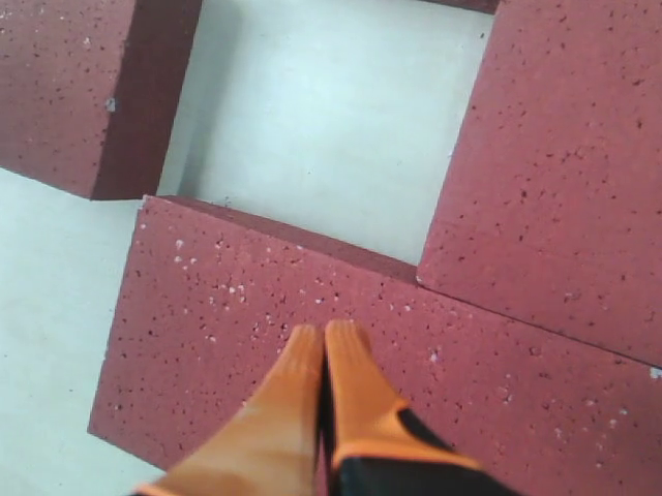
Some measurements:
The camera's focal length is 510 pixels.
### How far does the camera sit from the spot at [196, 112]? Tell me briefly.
Looks like 27.6 cm.

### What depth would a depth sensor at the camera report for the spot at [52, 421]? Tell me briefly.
It's roughly 31.5 cm from the lens.

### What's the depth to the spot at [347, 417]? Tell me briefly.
It's roughly 7.8 cm from the lens.

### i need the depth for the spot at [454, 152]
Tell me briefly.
Close to 19.1 cm.

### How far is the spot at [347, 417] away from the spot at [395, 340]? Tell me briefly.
Approximately 12.5 cm.

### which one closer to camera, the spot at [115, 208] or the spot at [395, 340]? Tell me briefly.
Should be the spot at [395, 340].

